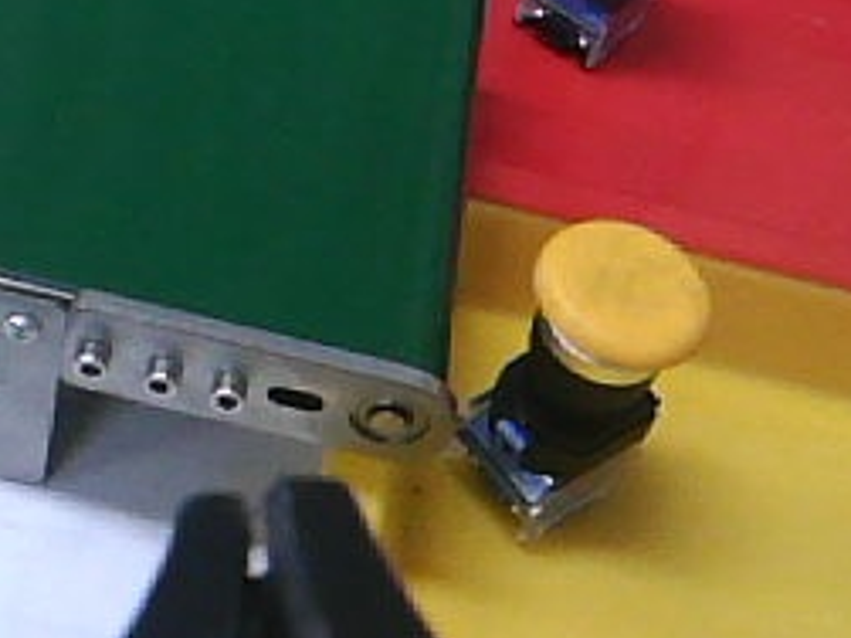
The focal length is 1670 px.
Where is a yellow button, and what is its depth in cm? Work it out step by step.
Location: (625, 303)
Edges: (589, 221), (654, 371)
Size in the image = √((654 − 589)² + (371 − 221)²) = 163 px
Real size ≈ 3.6 cm
Distance from the camera = focal length × real size / size in the image = 1670 × 3.6 / 163 = 36.9 cm
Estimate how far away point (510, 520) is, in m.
0.397
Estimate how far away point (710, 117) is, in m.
0.500
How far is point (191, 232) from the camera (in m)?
0.350
